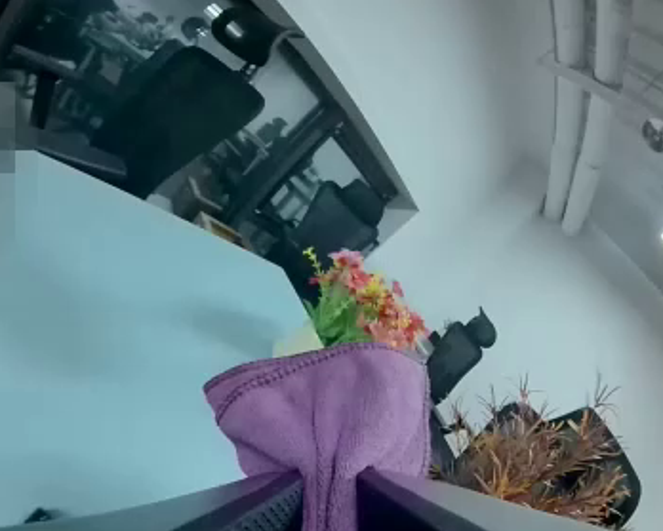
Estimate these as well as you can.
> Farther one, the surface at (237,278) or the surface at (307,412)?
The surface at (237,278)
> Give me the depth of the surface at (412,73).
1.85 m
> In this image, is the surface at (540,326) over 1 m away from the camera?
Yes
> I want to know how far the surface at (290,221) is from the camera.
2.34 m
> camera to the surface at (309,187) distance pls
2.22 m
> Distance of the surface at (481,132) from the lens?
2.47 m
